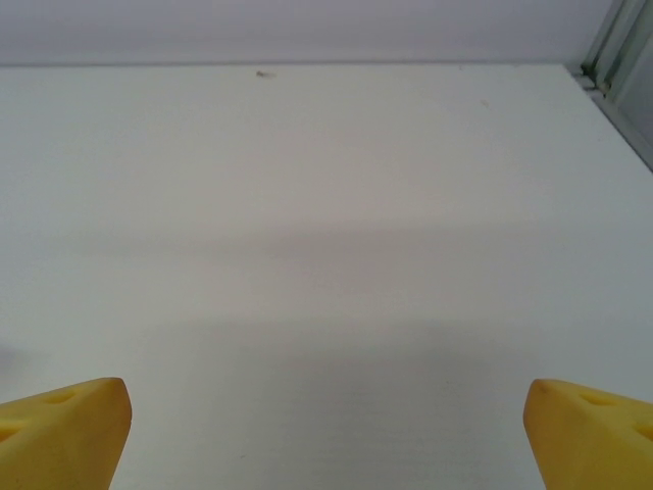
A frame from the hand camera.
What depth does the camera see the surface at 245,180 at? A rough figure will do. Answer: about 28 centimetres
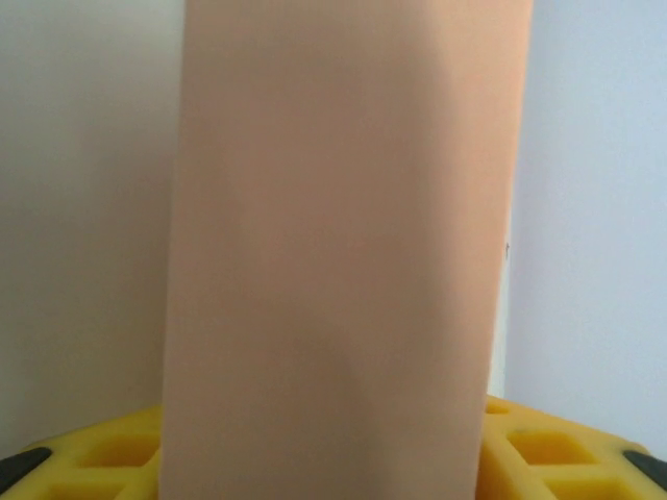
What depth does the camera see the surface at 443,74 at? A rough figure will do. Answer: about 5 centimetres
